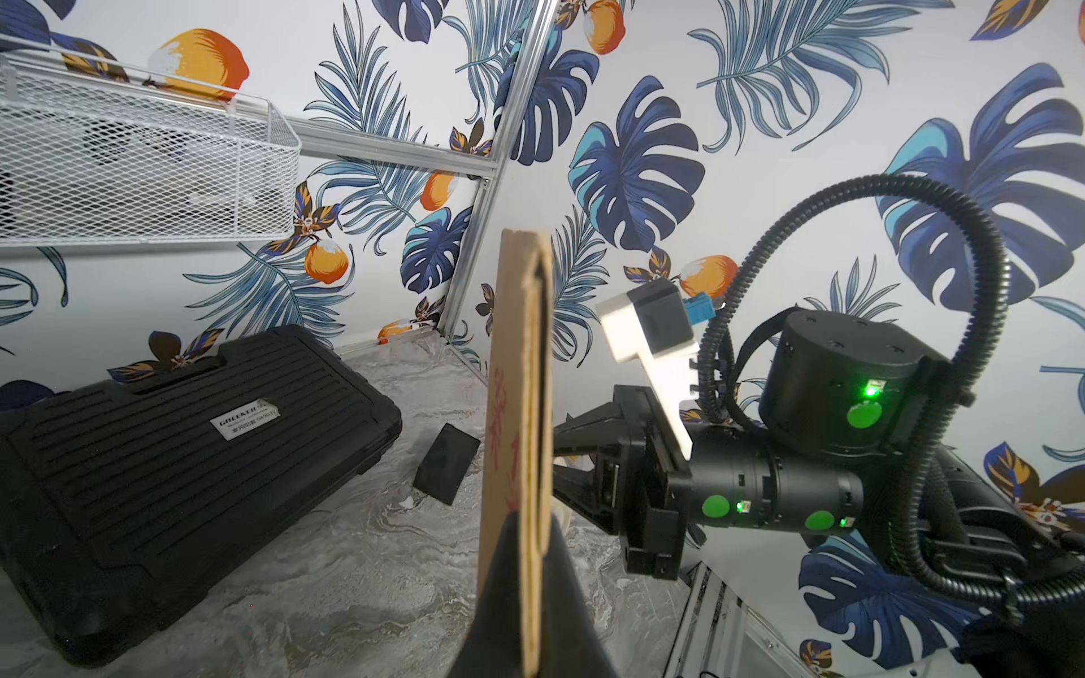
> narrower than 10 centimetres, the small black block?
yes
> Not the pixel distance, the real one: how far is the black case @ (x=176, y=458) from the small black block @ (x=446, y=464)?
I get 32.1 centimetres.
